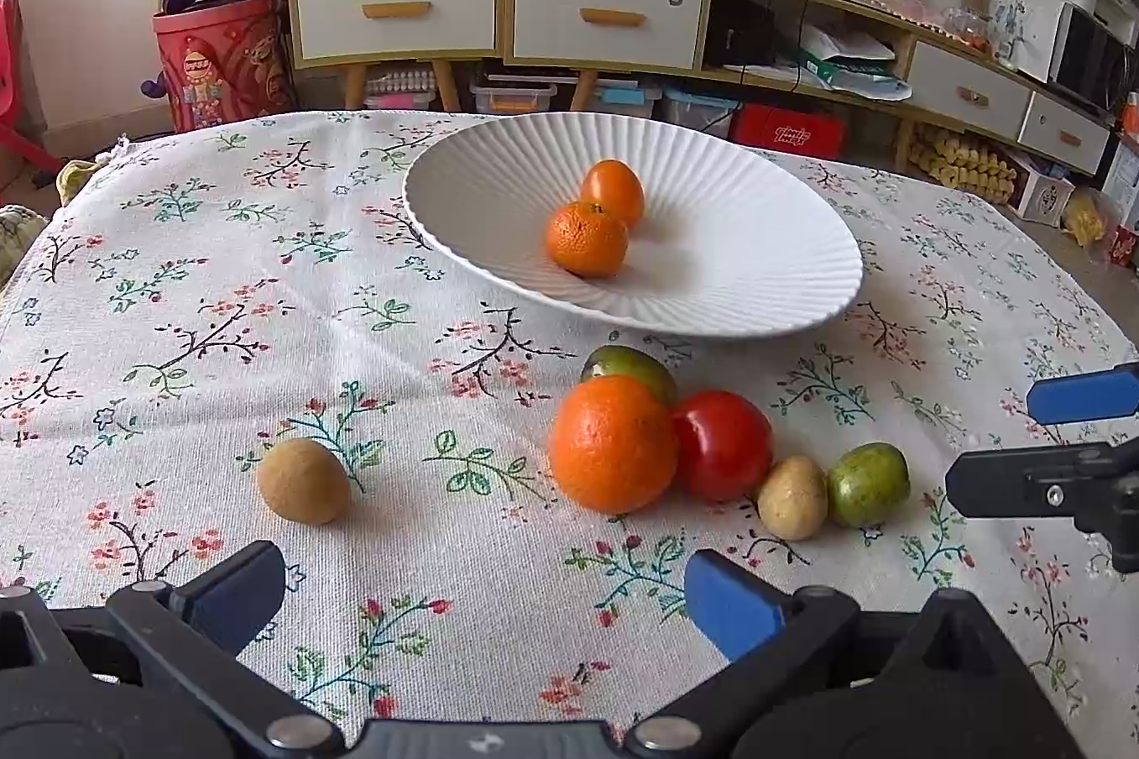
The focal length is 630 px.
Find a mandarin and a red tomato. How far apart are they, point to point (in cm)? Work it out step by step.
Mandarin: at (613, 440), depth ~ 17.5 cm
Red tomato: at (725, 440), depth ~ 18.4 cm
Offset in the image plane ~ 3.8 cm
Depth offset = 18.4 - 17.5 = 0.9 cm
Distance = sqrt(offset in the image plane**2 + depth offset**2) = sqrt(3.8**2 + 0.9**2) = 3.9 cm
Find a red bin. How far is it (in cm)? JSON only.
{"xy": [222, 54], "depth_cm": 96.9}
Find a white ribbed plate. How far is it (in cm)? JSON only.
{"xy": [735, 250], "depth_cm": 28.7}
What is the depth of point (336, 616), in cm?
16.6
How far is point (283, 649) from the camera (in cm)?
15.8
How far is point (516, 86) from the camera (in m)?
1.129
